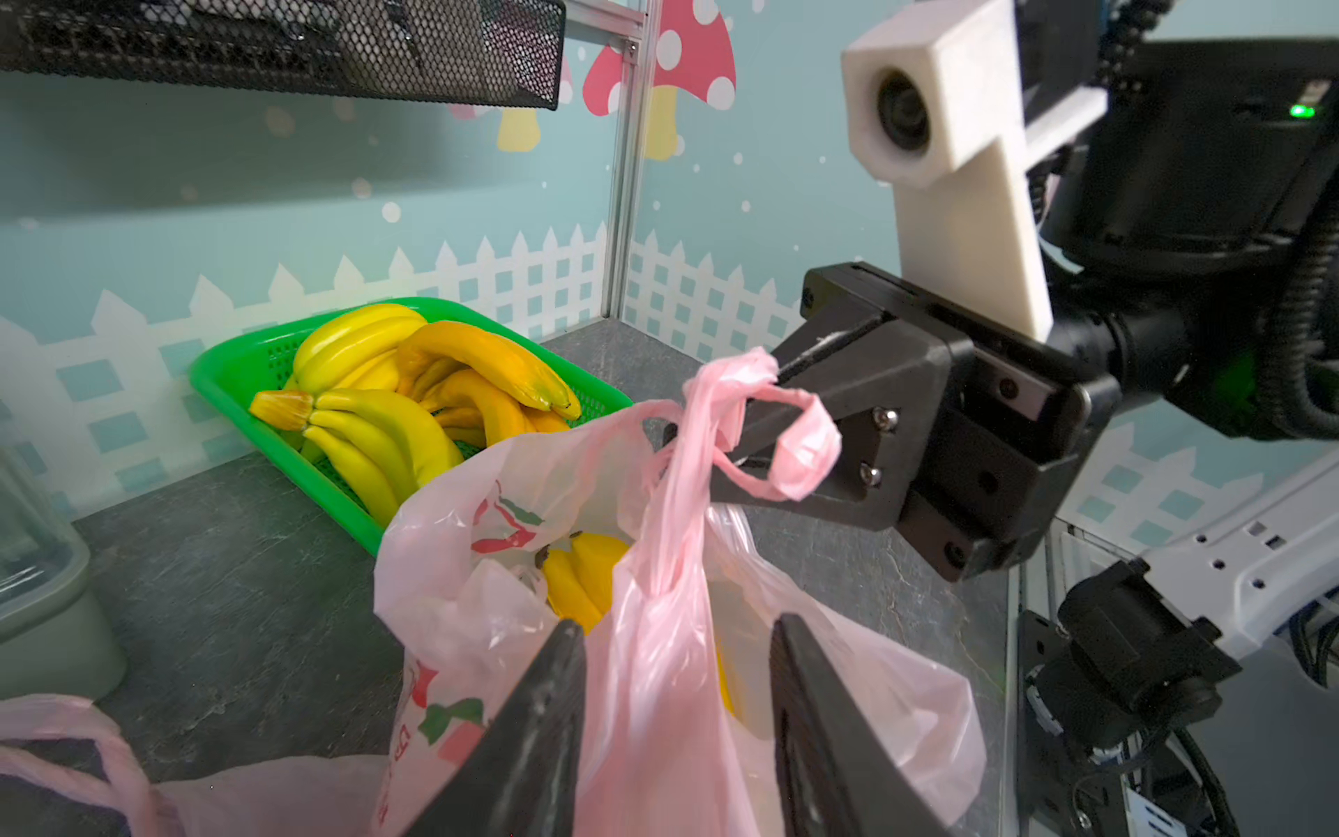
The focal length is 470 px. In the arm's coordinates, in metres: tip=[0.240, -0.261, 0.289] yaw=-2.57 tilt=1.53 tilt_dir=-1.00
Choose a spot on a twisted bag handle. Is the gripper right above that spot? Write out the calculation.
Twisted bag handle: pixel (733, 406)
Going straight down, the gripper lands at: (666, 718)
Error right in the picture ~ 0.010 m
Error up in the picture ~ 0.047 m
Picture right, in the arm's axes = (cos(yaw), sin(yaw)) = (cos(-2.57), sin(-2.57)) = (-0.841, -0.541)
Picture up, in the arm's axes = (-sin(yaw), cos(yaw)) = (0.541, -0.841)
Move = error right * picture right + error up * picture up = 0.010 * (-0.841, -0.541) + 0.047 * (0.541, -0.841) = (0.017, -0.045) m
Target = tip + move = (0.240, -0.261) + (0.017, -0.045) = (0.257, -0.306) m
Distance to move = sqrt(0.017**2 + (-0.045)**2) = 0.048 m
Lined up (within 0.02 m)? 0.048 >= 0.02, so no
